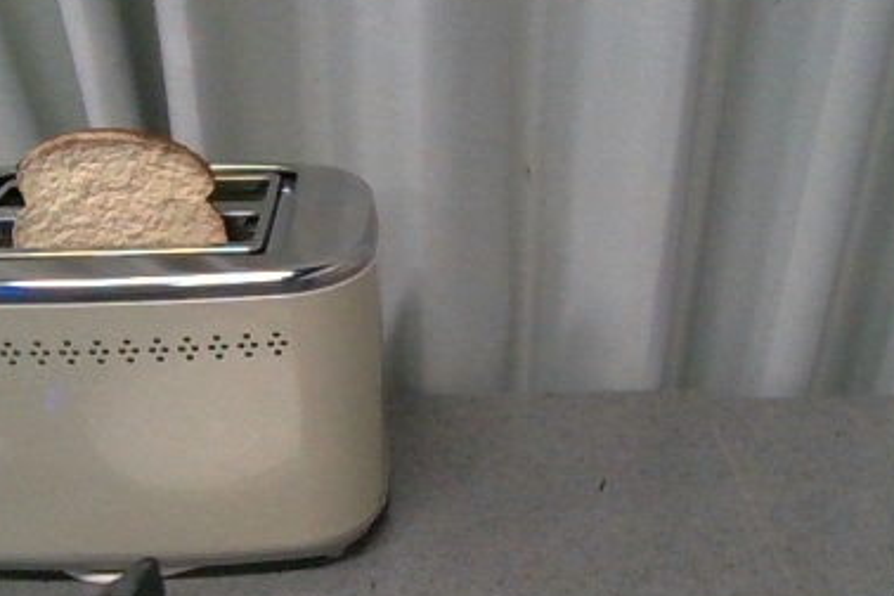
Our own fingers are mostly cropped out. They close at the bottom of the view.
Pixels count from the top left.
Along the direction of approach, how far does the toaster at x=128, y=398 lie ahead of the tips? [cm] Answer: Roughly 30.1 cm
Quick one: lateral offset from the jaws to the toaster at x=128, y=398? [cm] Answer: 15.3 cm to the left
